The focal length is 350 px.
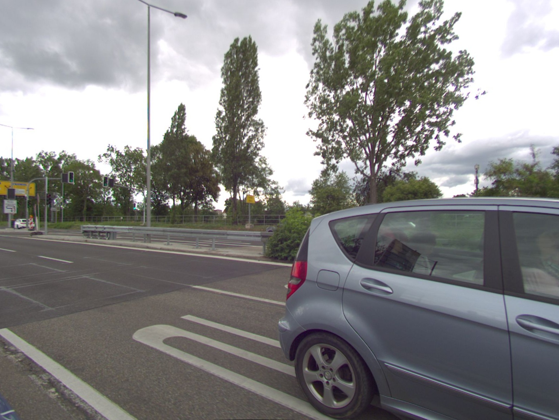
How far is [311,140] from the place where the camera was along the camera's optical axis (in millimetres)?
35816

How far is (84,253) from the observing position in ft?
44.6

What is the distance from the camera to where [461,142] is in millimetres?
32658

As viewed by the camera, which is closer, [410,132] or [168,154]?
[410,132]

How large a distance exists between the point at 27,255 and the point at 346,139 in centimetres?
2907

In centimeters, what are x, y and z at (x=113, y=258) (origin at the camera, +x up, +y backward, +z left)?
(-167, -1197, 588)

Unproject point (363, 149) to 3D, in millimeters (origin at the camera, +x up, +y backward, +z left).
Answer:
(5439, -32735, -7693)

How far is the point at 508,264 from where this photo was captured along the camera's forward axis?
125 inches

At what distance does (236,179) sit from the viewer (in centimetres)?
3769

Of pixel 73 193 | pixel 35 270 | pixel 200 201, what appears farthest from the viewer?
pixel 73 193

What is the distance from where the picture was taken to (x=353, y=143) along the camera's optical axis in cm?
3456

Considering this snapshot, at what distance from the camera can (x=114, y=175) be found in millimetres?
63822

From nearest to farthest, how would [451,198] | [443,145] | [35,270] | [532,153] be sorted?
[451,198] → [35,270] → [532,153] → [443,145]

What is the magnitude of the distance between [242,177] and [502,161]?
2325 cm

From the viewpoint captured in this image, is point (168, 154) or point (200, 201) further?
point (200, 201)

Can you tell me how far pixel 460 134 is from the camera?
1266 inches

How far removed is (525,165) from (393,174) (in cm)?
1156

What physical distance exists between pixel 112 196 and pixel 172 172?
3543cm

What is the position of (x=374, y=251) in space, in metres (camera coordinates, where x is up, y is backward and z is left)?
(-0.45, -3.97, -1.05)

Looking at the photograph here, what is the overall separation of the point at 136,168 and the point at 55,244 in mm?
47301

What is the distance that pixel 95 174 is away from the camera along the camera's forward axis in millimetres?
73455

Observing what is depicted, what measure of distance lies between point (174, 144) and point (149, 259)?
35383mm

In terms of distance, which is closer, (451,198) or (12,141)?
(451,198)
